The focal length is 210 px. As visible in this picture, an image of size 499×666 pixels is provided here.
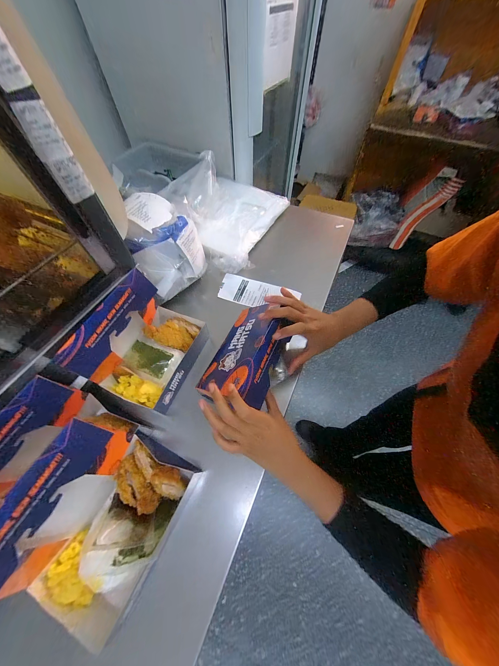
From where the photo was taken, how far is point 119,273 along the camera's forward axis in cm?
33.0

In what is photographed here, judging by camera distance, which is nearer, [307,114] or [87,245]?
[87,245]

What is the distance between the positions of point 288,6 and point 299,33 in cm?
21.5

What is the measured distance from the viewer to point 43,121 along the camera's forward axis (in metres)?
0.20

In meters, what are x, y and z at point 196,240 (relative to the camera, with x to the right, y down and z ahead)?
(-0.122, -0.211, 0.488)

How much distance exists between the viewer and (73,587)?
0.836ft

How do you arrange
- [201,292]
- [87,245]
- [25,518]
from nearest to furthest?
[25,518], [87,245], [201,292]

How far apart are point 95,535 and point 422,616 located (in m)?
0.36

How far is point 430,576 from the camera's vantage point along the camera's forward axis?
0.737ft

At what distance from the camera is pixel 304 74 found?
896 mm

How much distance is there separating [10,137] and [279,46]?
3.025 ft

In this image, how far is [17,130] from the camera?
7.25 inches

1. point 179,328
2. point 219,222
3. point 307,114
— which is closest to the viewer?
point 179,328

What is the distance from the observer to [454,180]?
1257mm

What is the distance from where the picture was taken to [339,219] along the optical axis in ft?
2.22

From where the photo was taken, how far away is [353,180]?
1541 mm

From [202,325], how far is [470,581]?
17.88 inches

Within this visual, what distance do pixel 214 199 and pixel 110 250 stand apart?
1.269ft

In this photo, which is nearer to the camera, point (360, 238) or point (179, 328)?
point (179, 328)

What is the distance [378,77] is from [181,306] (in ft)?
7.33

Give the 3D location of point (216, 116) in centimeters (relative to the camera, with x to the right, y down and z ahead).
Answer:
(-11.9, -78.3, 77.1)

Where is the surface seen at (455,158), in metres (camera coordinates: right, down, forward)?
(1.265, -1.069, 1.300)

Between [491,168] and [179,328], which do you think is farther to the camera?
[491,168]
